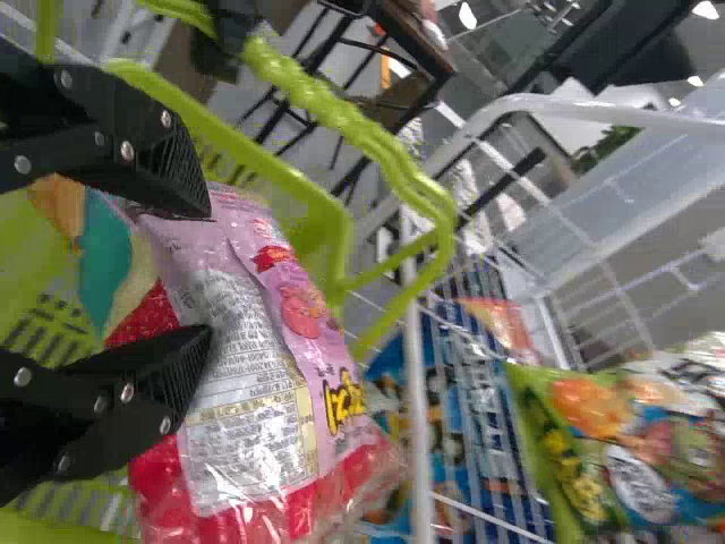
Question: checking depth order, the spot at pixel (459, 357) or the spot at pixel (630, 390) nearer the camera?
A) the spot at pixel (630, 390)
B) the spot at pixel (459, 357)
Answer: A

Question: The spot at pixel (677, 404) and the spot at pixel (363, 134): which is further from the camera?
A) the spot at pixel (363, 134)
B) the spot at pixel (677, 404)
Answer: B

Question: Give an estimate of the distance between the spot at pixel (459, 357) and the spot at pixel (630, 390).
A) 7.1 inches
B) 2.5 inches
C) 12.1 inches
D) 4.2 inches
Answer: A

Question: Am I right that the spot at pixel (32, 426) is closer to the camera than the spot at pixel (450, 472), or not?
A) Yes
B) No
Answer: A

Question: Find the real distance, not the image one, between the spot at pixel (32, 426) and the spot at pixel (677, 404).
A) 3.8 inches
B) 1.9 inches
C) 16.0 inches
D) 7.8 inches
Answer: C

Question: The spot at pixel (702, 319) is how far from the camera?
A) 37.0 inches
B) 59.3 inches
Answer: B

Question: Determine the distance from the spot at pixel (450, 472) to the spot at pixel (702, 319).
A) 59.6 inches
B) 161.4 inches
C) 265.5 inches
D) 98.0 inches
Answer: A

